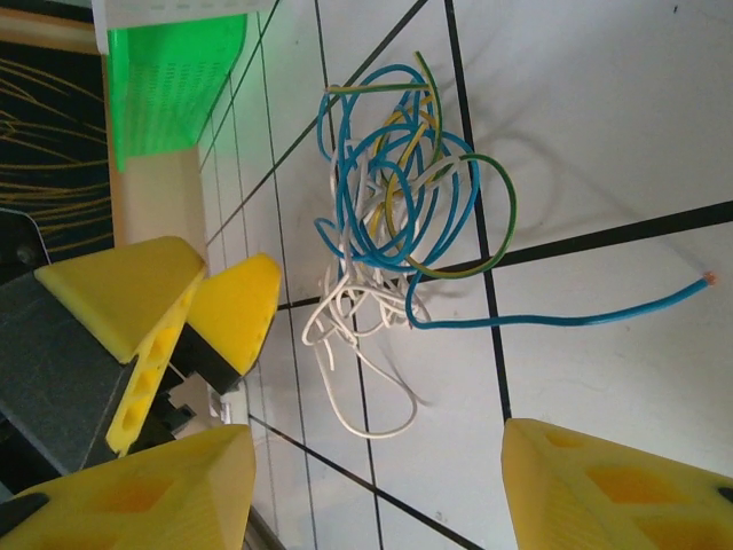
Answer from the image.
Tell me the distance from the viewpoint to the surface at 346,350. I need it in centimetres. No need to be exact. Approximately 24 cm.
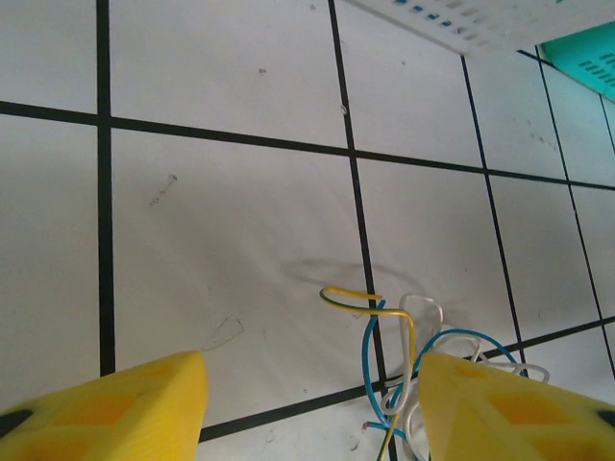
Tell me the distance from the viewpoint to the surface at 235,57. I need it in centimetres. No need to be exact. Approximately 15 cm.
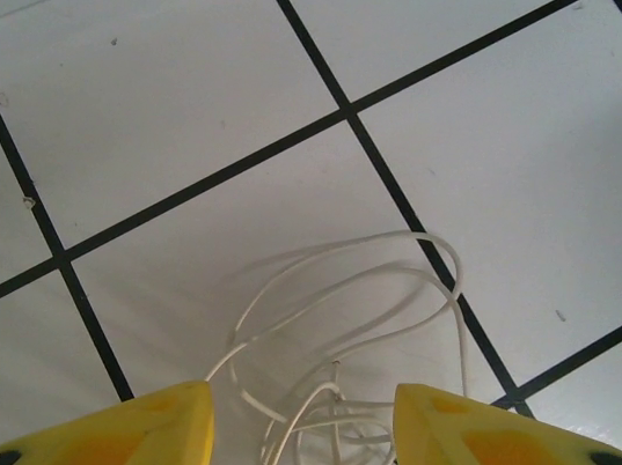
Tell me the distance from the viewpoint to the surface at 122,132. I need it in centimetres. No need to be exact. Approximately 14 cm.
